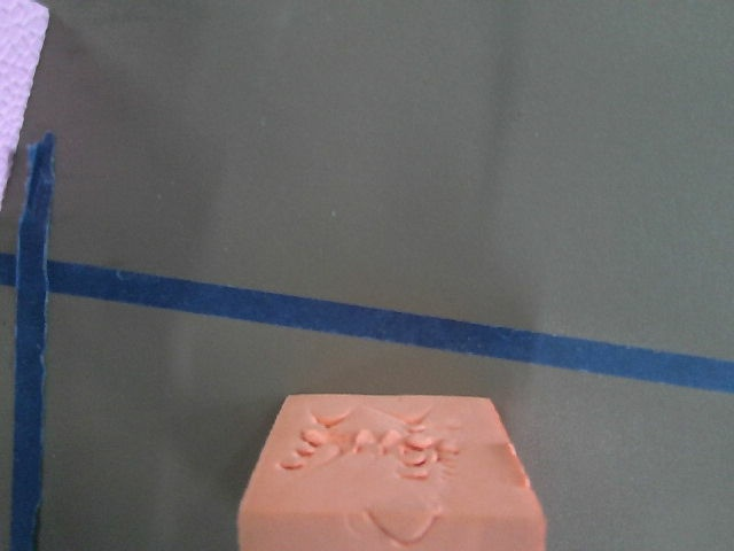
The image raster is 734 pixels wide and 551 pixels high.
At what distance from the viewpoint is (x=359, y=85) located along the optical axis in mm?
147

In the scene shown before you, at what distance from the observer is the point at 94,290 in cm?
15.8

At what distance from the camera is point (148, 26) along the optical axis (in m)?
0.146

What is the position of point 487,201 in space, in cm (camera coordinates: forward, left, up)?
(15.2, -3.4, 2.2)

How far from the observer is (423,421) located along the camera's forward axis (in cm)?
14.4

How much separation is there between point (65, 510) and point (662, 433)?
0.618 feet

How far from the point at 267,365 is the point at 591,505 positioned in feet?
0.360

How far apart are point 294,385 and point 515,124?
0.099 m

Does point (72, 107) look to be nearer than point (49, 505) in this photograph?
Yes

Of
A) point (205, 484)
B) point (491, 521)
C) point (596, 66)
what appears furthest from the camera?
point (205, 484)

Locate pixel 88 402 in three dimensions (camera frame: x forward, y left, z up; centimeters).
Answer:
(16.4, 8.6, -3.8)

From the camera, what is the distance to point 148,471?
6.59 inches

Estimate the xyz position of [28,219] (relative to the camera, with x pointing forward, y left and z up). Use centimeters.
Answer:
(15.5, 9.9, 1.7)

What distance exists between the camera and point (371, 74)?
147 mm

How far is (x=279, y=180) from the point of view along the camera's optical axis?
0.152m

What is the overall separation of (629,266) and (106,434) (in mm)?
165

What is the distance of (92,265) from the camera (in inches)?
6.19

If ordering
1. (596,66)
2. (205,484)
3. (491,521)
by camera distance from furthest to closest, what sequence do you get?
(205,484)
(596,66)
(491,521)

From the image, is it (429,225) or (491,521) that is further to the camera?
(429,225)

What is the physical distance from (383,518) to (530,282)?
0.081 m

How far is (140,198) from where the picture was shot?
0.504ft

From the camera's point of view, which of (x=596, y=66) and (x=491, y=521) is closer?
(x=491, y=521)
